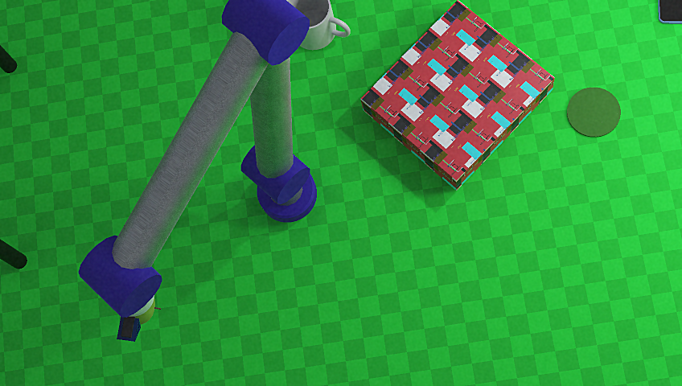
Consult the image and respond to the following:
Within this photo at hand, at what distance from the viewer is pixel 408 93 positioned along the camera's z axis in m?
2.021

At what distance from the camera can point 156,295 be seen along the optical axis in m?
2.025

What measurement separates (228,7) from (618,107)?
834mm

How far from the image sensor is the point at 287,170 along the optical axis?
186.8cm

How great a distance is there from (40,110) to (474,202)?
32.11 inches

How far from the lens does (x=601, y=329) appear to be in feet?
6.325

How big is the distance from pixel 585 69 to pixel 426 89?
291 millimetres

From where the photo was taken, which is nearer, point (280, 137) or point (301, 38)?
point (301, 38)

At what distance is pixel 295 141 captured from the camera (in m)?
2.080

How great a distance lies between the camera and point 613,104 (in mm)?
2033

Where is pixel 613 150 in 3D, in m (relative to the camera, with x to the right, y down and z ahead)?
(0.471, -0.073, 2.014)

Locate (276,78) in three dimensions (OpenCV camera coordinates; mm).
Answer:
(-88, -156, 1591)

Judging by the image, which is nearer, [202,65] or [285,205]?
[285,205]

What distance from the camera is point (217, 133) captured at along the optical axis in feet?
5.023

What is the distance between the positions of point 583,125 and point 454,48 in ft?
0.855

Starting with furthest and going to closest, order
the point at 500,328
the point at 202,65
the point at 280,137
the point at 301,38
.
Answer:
the point at 202,65, the point at 500,328, the point at 280,137, the point at 301,38

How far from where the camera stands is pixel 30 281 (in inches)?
80.99
